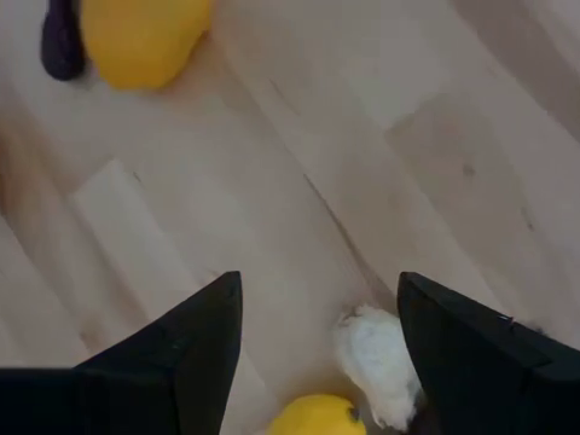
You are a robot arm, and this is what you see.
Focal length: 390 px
The garlic bulb at (380,354) lies at roughly 0.191 m from the camera.
Along the camera's viewing axis, the spot at (46,99) is 0.249 m out.
From where the picture was taken, the spot at (445,232) is about 0.211 m away.
When the spot at (483,106) and the spot at (266,359) are compared by camera distance, the farther is the spot at (266,359).
The image puts the spot at (277,119) at a depth of 0.223 m.
The depth of the spot at (174,241) is 0.240 m.
The spot at (367,302) appears at a camera distance of 0.221 m.
